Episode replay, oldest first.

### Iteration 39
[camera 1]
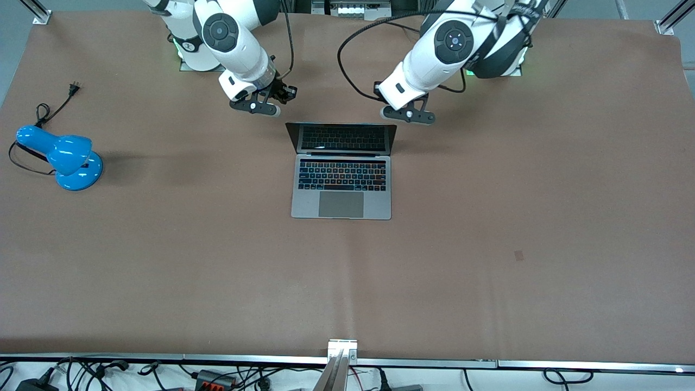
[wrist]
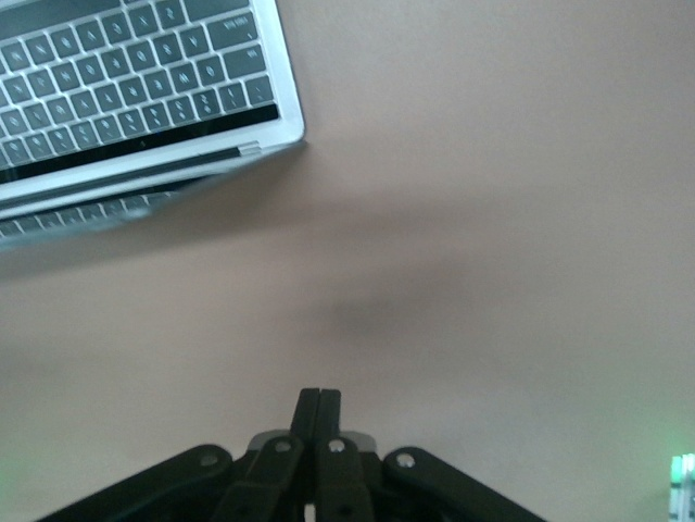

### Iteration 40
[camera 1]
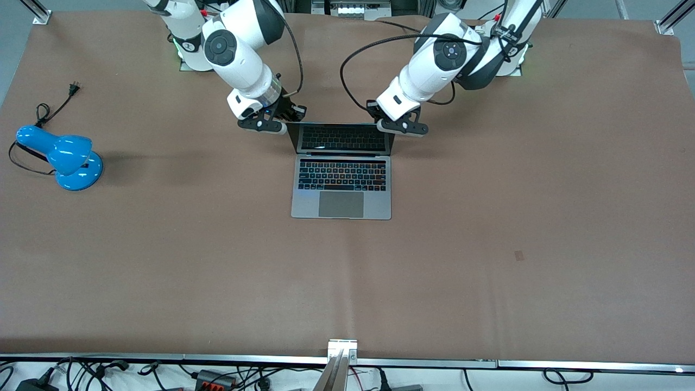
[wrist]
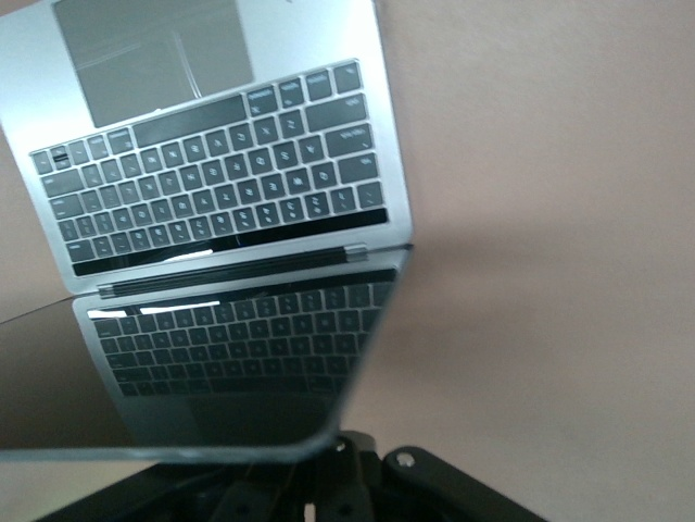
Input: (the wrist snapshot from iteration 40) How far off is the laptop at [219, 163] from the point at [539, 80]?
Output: It's about 21.4 cm.
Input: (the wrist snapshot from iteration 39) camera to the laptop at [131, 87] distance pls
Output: It's roughly 28.0 cm from the lens.
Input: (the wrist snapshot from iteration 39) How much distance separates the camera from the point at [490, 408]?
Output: That's 35.7 cm.
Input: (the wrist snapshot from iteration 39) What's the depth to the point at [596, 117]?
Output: I'd say 27.0 cm.
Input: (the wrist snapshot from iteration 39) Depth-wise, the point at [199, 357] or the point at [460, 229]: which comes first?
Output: The point at [460, 229] is in front.
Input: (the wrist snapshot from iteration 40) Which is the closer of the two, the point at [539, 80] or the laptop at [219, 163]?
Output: That would be the point at [539, 80].
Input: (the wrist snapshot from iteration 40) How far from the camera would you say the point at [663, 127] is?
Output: It's about 23.8 cm away.
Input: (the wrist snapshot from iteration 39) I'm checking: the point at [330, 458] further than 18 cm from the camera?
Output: no
